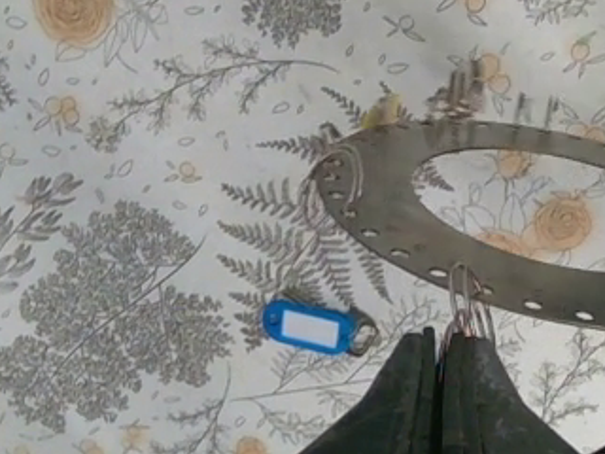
Camera-to-flowery table at (x=129, y=157) range? Tell me briefly. 16.9 inches.
Camera-to-pixel (x=386, y=286) range? Tell me briefly. 16.2 inches.
Camera-to-blue plastic tag at (x=312, y=328) range? Tell me briefly. 16.6 inches.
Camera-to-pixel (x=242, y=148) range? Tell me briefly. 16.2 inches.
Camera-to-pixel (x=186, y=419) range? Tell me briefly. 18.3 inches.
Camera-to-pixel (x=180, y=108) range? Tell me briefly. 16.3 inches.
Under 21 inches from the camera, pixel (x=583, y=197)? Return a boolean. true
Guess how far pixel (x=59, y=453) is from the lens. Tell me briefly. 19.5 inches from the camera.
